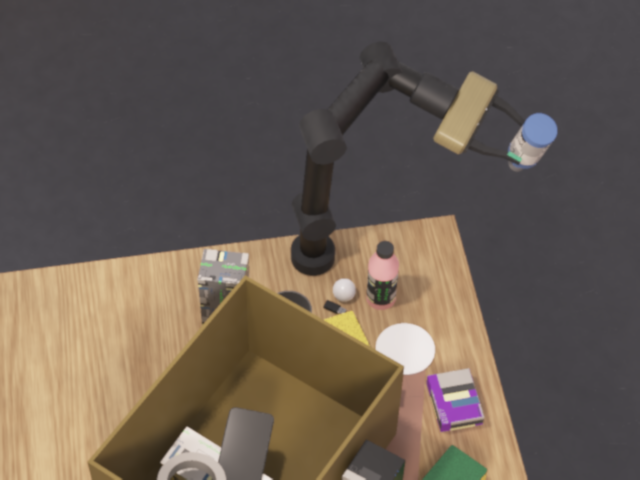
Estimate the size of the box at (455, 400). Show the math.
Real span ≈ 9.9 cm
Edges: (447, 372), (463, 427)
Span in the image = √((463 - 447)² + (427 - 372)²) = 57 px
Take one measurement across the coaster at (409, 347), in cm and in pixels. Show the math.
Real span ≈ 9.8 cm
Edges: (387, 328), (428, 364)
Span in the image = √((428 - 387)² + (364 - 328)²) = 55 px
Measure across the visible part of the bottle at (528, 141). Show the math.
Real span ≈ 5.6 cm
Edges: (517, 134), (544, 152)
Span in the image = √((544 - 517)² + (152 - 134)²) = 32 px
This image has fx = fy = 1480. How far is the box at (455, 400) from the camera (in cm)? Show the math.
Depth = focal length · real span / span in the image = 1480 · 9.9 / 57 = 257.1 cm
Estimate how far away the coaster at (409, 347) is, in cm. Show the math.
Depth = focal length · real span / span in the image = 1480 · 9.8 / 55 = 263.7 cm
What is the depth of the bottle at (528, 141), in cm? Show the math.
Depth = focal length · real span / span in the image = 1480 · 5.6 / 32 = 259.0 cm
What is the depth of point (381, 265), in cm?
249.5
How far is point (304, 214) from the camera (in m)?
2.518
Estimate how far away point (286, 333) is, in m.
2.409
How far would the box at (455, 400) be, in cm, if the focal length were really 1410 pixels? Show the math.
Depth = focal length · real span / span in the image = 1410 · 9.9 / 57 = 244.9 cm
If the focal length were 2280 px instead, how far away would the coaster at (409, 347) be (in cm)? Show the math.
Depth = focal length · real span / span in the image = 2280 · 9.8 / 55 = 406.3 cm
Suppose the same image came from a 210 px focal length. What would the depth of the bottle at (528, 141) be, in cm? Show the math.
Depth = focal length · real span / span in the image = 210 · 5.6 / 32 = 36.8 cm
